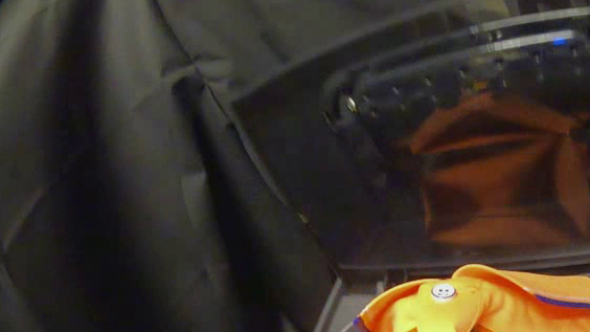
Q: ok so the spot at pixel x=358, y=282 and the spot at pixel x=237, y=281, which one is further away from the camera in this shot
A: spot at pixel x=237, y=281
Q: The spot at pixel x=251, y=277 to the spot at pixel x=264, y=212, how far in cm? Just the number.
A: 17.3
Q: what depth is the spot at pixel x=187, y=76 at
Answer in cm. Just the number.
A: 75.6
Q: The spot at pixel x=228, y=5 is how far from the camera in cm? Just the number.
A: 70.9
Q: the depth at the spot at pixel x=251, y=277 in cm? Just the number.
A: 75.9
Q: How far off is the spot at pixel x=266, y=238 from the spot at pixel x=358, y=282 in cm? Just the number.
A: 52.9
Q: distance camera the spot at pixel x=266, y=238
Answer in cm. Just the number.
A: 80.8
